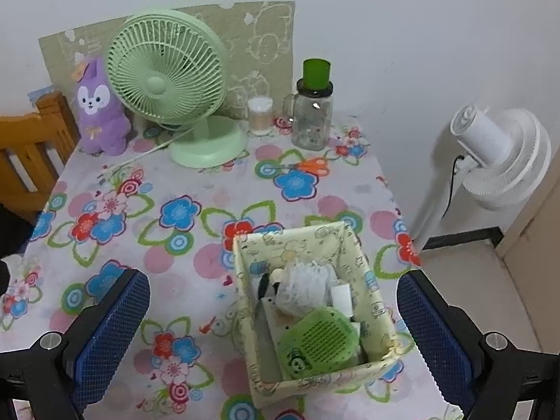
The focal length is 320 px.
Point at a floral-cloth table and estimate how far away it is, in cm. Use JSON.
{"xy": [181, 244], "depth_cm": 50.8}
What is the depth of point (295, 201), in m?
0.575
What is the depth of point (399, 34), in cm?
64.5
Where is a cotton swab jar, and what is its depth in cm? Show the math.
Location: (261, 115)
Endpoints: (260, 96), (261, 134)
Size in the image = √((261 - 260)² + (134 - 96)²) = 38 px
Actual size ≈ 8.6 cm
Depth = focal length · actual size / size in the image = 320 · 8.6 / 38 = 72.4 cm
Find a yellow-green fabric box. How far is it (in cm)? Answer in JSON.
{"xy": [372, 294], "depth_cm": 33.9}
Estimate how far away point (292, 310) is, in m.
0.372
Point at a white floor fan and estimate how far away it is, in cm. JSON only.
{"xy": [505, 161], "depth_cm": 64.4}
